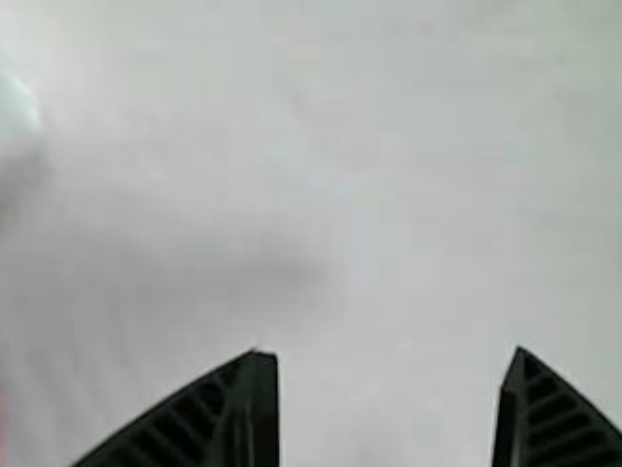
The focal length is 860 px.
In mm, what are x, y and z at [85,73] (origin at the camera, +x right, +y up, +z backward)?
(-43, 30, -166)

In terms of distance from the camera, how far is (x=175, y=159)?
167mm

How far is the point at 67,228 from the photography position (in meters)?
0.173

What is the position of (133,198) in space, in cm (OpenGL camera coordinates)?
(-3.5, 0.7, -17.0)

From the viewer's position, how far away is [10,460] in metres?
0.186

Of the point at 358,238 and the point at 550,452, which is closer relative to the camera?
the point at 550,452

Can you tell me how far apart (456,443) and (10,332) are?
0.094 metres

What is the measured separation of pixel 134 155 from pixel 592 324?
9.4 cm

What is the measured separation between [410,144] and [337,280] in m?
0.030

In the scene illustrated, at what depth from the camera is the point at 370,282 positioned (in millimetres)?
168

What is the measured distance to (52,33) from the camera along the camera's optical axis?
6.48 inches

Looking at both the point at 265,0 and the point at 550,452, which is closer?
the point at 550,452

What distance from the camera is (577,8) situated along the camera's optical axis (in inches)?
6.01

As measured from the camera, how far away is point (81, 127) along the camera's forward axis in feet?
0.551

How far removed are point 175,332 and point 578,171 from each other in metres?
0.085

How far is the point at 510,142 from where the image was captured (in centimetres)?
15.9

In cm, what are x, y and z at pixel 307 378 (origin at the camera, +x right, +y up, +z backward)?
(-0.1, -2.9, -17.4)

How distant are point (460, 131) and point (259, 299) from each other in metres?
0.051

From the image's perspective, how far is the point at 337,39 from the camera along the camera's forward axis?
159 millimetres

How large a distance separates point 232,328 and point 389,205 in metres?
0.040

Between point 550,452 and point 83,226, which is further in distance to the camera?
point 83,226
